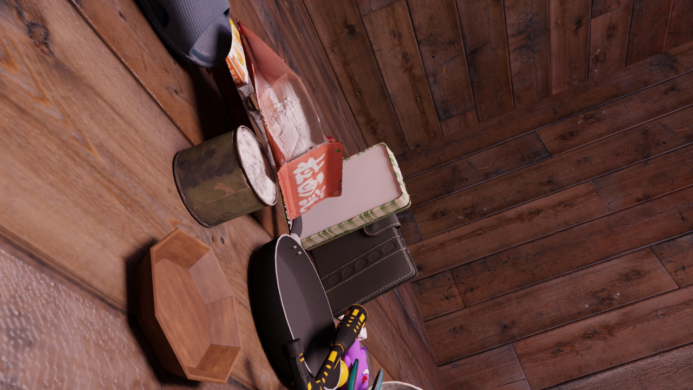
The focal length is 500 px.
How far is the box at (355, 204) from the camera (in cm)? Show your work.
Opposite edges: (299, 236), (406, 190)
Physical span ~ 19.3 cm
Span in the image = sqrt((406 - 299)**2 + (236 - 190)**2) = 116 px
Distance from the camera = focal length * physical span / span in the image = 500 * 19.3 / 116 = 83.2 cm
